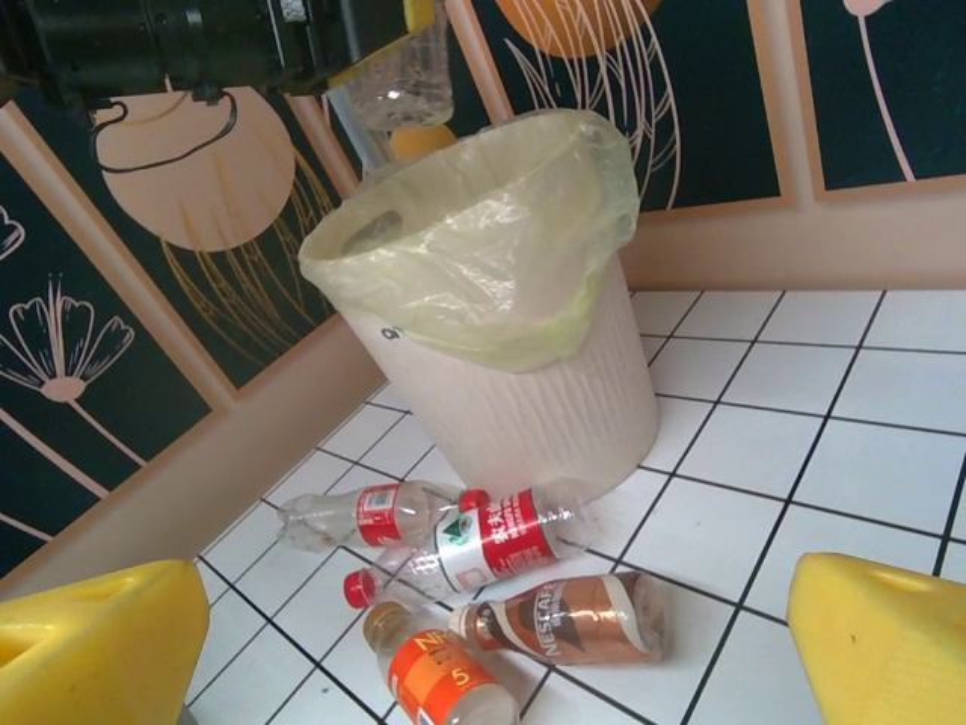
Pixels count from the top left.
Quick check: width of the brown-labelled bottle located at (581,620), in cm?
It's about 5.4 centimeters across.
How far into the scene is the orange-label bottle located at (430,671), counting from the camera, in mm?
Around 401 millimeters.
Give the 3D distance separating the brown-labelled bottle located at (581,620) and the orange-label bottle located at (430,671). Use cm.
Estimated: 10.8 centimeters.
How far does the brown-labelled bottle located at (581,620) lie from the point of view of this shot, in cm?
About 39.1 centimeters.
